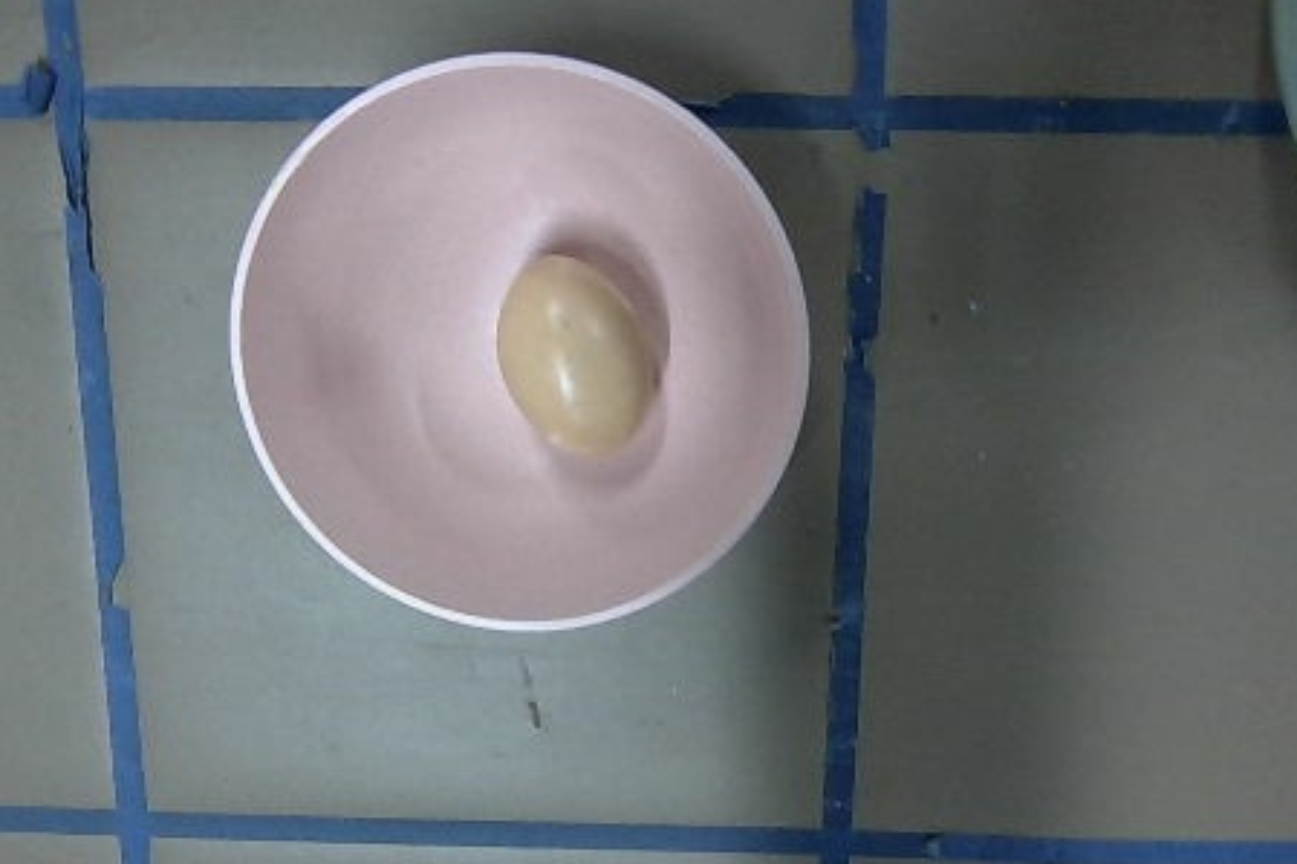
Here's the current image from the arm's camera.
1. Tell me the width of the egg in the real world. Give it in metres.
~0.049 m
